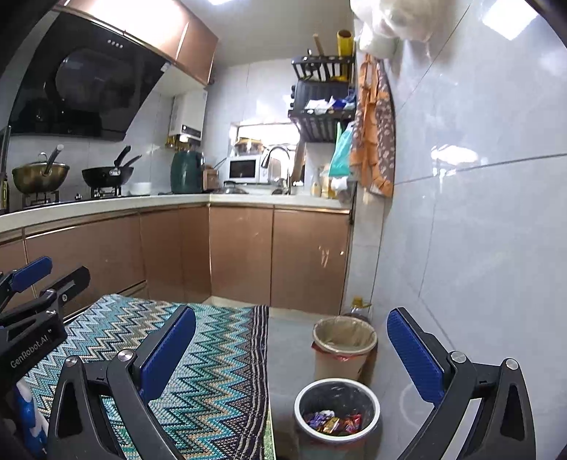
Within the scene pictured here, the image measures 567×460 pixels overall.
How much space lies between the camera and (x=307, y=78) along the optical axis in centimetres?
128.4

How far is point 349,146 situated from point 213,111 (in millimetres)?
1577

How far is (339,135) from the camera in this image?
3.605 ft

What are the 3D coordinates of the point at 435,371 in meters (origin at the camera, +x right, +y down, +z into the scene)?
(0.057, 0.053, 0.057)

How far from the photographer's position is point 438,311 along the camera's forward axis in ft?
1.164

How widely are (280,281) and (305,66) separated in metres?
1.428

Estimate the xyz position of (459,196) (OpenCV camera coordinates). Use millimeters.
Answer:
(326, -68, 323)

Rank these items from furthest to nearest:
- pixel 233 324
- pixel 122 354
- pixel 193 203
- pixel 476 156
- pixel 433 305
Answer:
pixel 193 203, pixel 233 324, pixel 433 305, pixel 476 156, pixel 122 354

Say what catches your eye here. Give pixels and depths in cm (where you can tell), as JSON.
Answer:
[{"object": "taller bin", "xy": [344, 344]}, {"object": "round metal-rimmed trash bin", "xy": [337, 395], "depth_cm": 57.7}, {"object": "tiled wall", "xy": [487, 213]}, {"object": "zigzag cloth", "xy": [199, 359], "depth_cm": 41.6}]

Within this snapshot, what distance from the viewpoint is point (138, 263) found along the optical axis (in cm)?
86.7

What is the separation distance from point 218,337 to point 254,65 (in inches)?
91.59

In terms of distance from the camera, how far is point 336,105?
112.6cm

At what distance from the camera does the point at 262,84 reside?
1823mm

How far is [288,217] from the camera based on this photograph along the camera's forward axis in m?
1.327

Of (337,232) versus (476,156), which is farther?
(337,232)

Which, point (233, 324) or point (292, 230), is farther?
point (292, 230)

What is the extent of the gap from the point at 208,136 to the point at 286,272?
152.1cm

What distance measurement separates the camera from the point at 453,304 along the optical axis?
30.1cm
